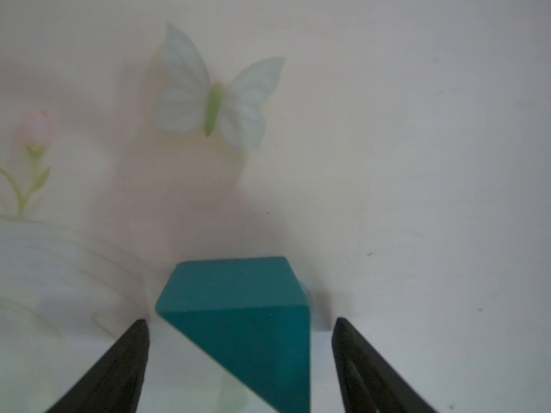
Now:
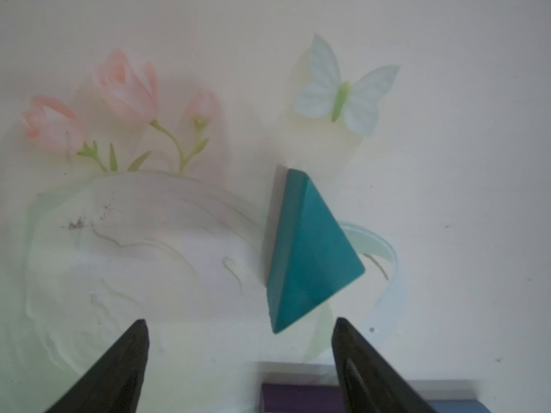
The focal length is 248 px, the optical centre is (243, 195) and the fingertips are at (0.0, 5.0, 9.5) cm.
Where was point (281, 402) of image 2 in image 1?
out of view
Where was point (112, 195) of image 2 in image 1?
out of view
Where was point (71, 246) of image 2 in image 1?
out of view
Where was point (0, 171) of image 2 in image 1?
out of view
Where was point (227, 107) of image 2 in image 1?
[67, 128]
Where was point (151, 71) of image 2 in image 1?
out of view
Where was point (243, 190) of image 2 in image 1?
[105, 230]
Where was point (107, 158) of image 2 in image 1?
out of view
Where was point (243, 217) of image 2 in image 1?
[111, 264]
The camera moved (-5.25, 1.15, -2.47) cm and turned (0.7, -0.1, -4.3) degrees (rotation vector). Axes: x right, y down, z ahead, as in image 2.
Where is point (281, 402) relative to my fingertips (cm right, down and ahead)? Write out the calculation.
In image 1: out of view, so can't triangulate
Depth by eye ~ 12.2 cm
Right of the camera ~ 1.9 cm
Down from the camera ~ 9.6 cm
Offset = (right, down, depth) - fingertips = (1.9, 9.6, 12.2) - (0.0, 5.0, 9.5) = (1.9, 4.6, 2.7) cm
Would the fingertips close on that exact spot? no
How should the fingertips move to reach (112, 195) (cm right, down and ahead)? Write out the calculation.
In image 1: out of view, so can't triangulate
Depth by eye ~ 11.6 cm
Right of the camera = (x - centre x) * depth / focal length = (112 - 243) * 11.6 / 248 = -6.1 cm
Down from the camera = (y - centre y) * depth / focal length = (195 - 195) * 11.6 / 248 = 0.0 cm
Offset = (right, down, depth) - fingertips = (-6.1, 0.0, 11.6) - (0.0, 5.0, 9.5) = (-6.1, -5.0, 2.1) cm
Would the fingertips close on that exact spot? no
